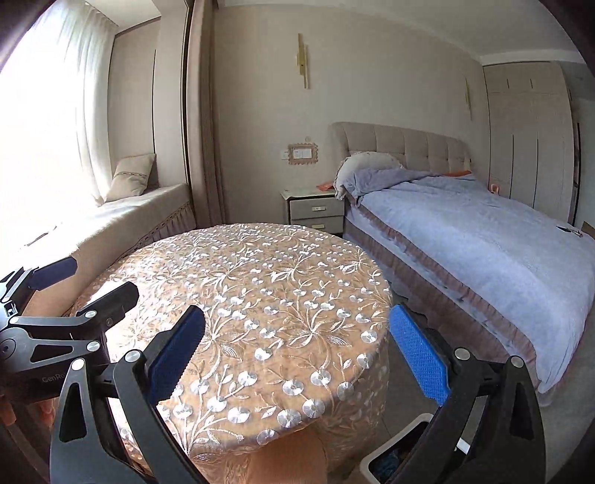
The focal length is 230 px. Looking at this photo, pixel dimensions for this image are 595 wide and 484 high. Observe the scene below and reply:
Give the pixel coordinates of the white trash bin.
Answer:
[404,445]

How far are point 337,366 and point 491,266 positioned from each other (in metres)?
0.703

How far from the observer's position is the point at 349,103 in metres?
1.857

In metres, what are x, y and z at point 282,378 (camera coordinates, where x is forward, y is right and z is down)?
(0.247, -0.017, 0.165)

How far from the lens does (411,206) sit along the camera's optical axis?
115.3cm

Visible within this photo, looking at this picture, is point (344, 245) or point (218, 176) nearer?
point (344, 245)

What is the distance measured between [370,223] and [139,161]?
1746mm

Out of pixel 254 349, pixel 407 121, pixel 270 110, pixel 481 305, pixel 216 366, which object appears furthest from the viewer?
pixel 407 121

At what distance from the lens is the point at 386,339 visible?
0.303m

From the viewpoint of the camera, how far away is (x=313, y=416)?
0.196 meters

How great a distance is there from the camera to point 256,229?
2.528 ft

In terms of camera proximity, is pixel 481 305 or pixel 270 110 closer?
pixel 481 305

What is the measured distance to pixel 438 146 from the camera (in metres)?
2.063

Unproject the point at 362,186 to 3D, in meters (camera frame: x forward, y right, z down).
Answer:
(1.615, 0.487, -0.429)

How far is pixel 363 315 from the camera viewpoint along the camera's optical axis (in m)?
0.349

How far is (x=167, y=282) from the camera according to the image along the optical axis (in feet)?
1.533

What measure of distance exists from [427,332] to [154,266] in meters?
0.649

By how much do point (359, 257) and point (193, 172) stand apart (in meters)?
1.370
